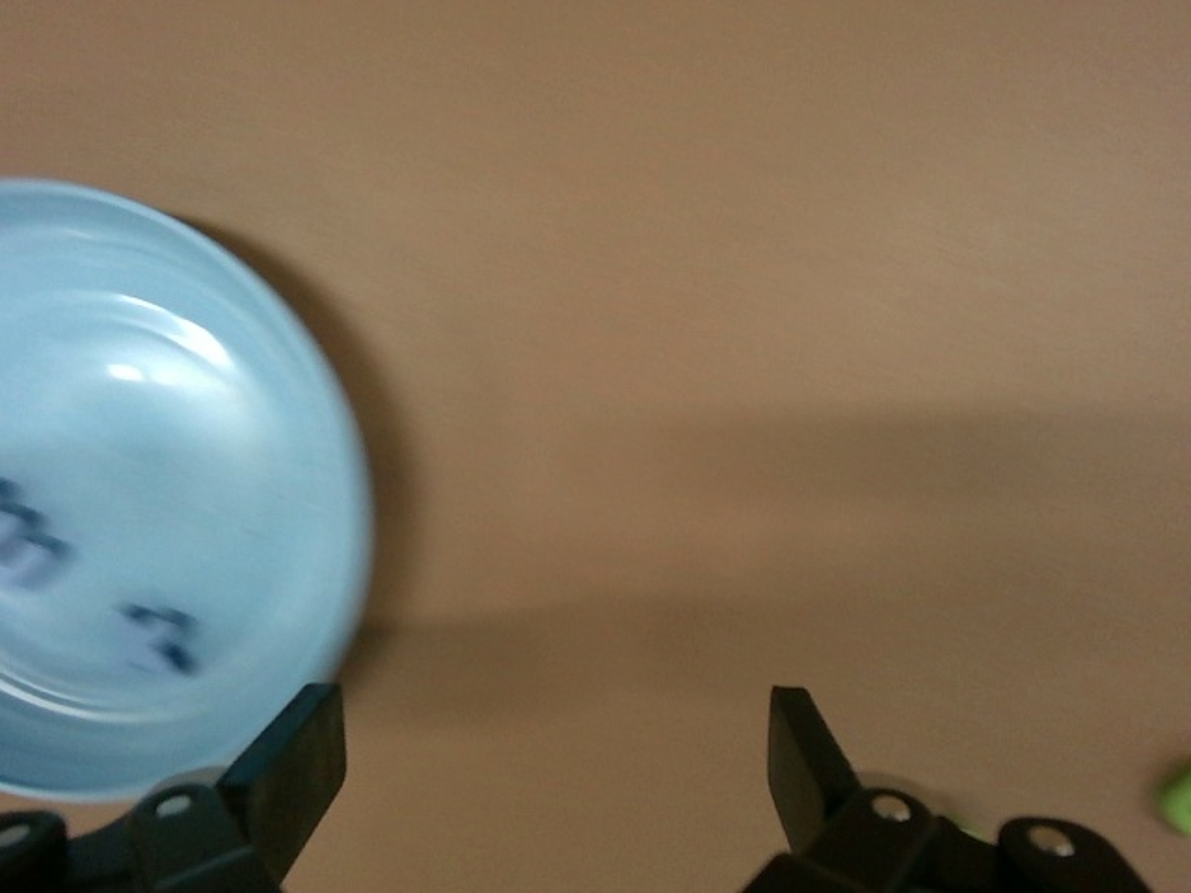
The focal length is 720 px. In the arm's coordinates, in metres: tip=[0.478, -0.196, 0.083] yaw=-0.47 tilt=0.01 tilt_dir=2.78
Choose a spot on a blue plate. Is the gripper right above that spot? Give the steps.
Blue plate: at (188, 510)
Spot straight below the gripper: (576, 608)
Error right in the picture ≈ -0.134 m
Error up in the picture ≈ 0.039 m
Picture right, in the arm's axes = (cos(yaw), sin(yaw)) = (cos(-0.47), sin(-0.47)) = (0.892, -0.453)
Picture up, in the arm's axes = (-sin(yaw), cos(yaw)) = (0.453, 0.892)
Move = error right × picture right + error up × picture up = -0.134 × (0.892, -0.453) + 0.039 × (0.453, 0.892) = (-0.102, 0.095) m
Target = tip + move = (0.478, -0.196) + (-0.102, 0.095) = (0.376, -0.101) m
Distance to move = √((-0.102)² + 0.095²) = 0.139 m
Lined up (within 0.02 m)? 0.139 ≥ 0.02, so no
